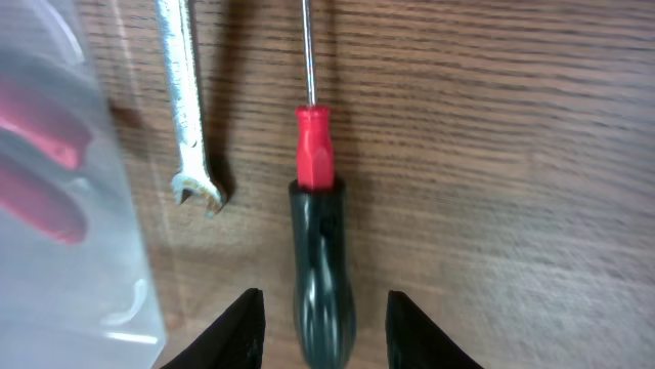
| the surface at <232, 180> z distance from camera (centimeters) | 12.0 |
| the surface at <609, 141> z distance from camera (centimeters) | 9.4 |
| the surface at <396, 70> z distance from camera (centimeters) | 9.6 |
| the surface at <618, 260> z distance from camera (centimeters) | 10.6 |
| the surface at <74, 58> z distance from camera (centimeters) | 11.2 |
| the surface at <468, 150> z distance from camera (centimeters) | 10.1 |
